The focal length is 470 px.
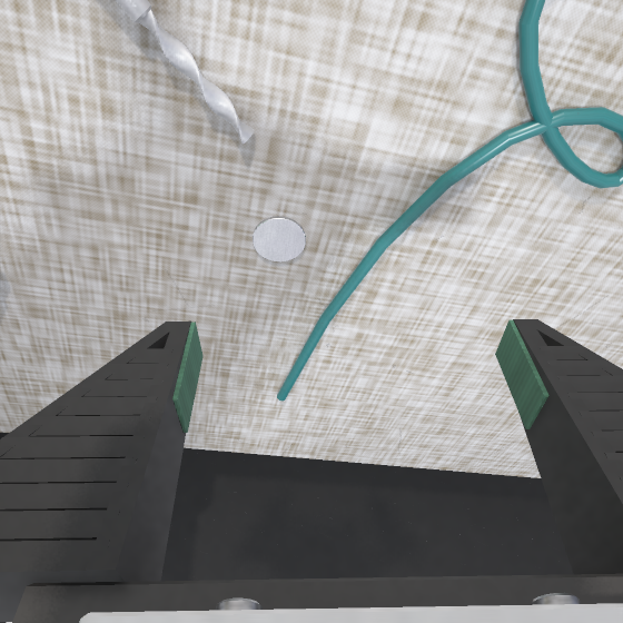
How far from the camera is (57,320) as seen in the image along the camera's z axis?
23.8 centimetres

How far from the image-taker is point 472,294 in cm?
23.5

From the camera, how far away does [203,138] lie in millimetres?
174

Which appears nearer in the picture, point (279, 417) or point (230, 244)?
point (230, 244)

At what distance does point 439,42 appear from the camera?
0.505 ft

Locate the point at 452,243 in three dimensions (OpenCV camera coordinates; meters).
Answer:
(0.063, -0.031, 0.212)

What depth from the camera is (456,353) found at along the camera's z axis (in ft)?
0.876

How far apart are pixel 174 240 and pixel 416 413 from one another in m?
0.192

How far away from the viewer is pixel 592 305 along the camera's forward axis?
0.798ft

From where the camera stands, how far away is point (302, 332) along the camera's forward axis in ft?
0.821

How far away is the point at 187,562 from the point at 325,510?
0.162m

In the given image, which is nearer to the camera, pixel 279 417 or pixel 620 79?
pixel 620 79

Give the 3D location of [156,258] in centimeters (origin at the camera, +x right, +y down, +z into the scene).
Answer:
(-7.0, -2.4, 21.2)

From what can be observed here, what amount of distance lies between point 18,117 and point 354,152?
4.76 inches

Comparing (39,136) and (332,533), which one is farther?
(332,533)

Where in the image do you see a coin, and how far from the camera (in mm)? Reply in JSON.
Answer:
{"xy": [278, 238], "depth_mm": 204}

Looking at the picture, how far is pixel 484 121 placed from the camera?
0.568ft

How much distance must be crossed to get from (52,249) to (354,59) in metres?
0.149
